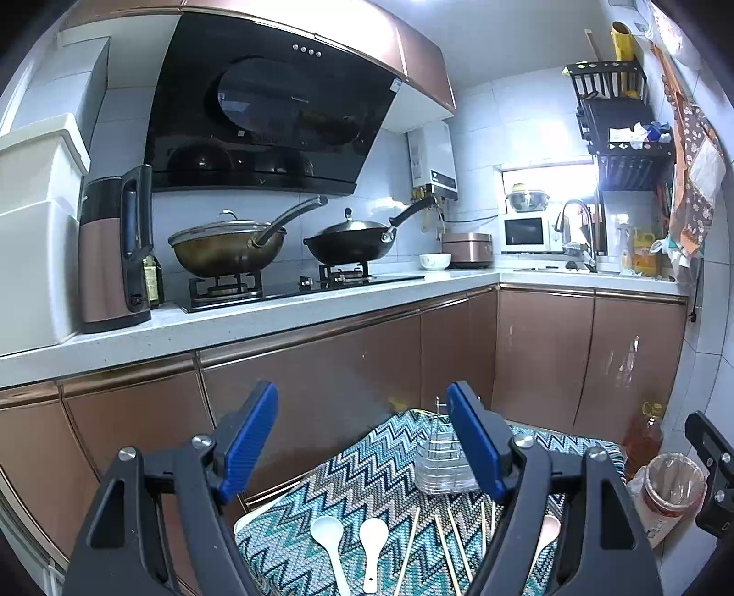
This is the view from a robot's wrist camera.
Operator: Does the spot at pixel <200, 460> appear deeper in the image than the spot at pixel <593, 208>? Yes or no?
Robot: No
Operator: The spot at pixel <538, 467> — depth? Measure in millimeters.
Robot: About 61 mm
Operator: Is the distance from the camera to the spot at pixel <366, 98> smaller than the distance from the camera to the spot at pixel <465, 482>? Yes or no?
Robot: No
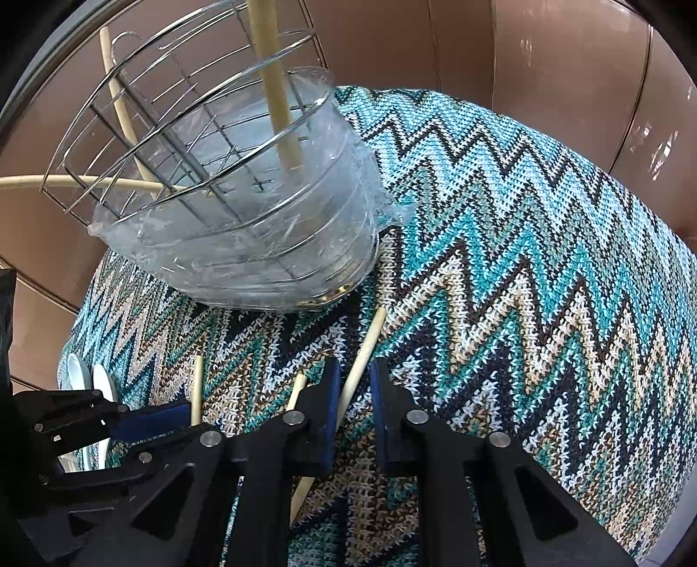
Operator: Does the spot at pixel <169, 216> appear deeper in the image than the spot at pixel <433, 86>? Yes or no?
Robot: No
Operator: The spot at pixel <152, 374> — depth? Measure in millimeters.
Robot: About 147 mm
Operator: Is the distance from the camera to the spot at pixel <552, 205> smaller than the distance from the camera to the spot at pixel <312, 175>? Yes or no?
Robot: No
